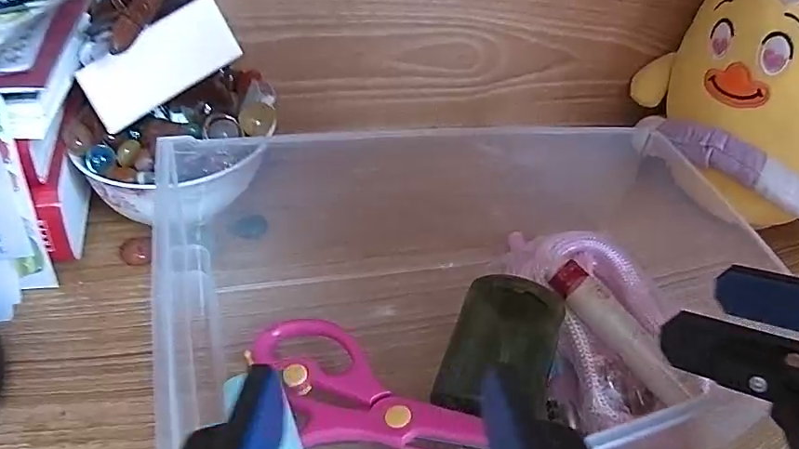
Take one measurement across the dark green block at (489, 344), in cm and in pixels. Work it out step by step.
Real size ≈ 4.0 cm
Endpoints: (450, 337), (555, 358)
Apparent size = √((555 - 450)² + (358 - 337)²) = 107 px
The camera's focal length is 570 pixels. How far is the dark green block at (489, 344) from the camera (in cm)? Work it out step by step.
Depth = focal length · real size / apparent size = 570 · 4.0 / 107 = 21.3 cm
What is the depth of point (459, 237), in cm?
29.8
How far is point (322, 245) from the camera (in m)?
0.278
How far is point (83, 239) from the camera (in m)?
0.261
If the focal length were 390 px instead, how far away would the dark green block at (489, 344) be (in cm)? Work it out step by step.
Depth = focal length · real size / apparent size = 390 · 4.0 / 107 = 14.6 cm
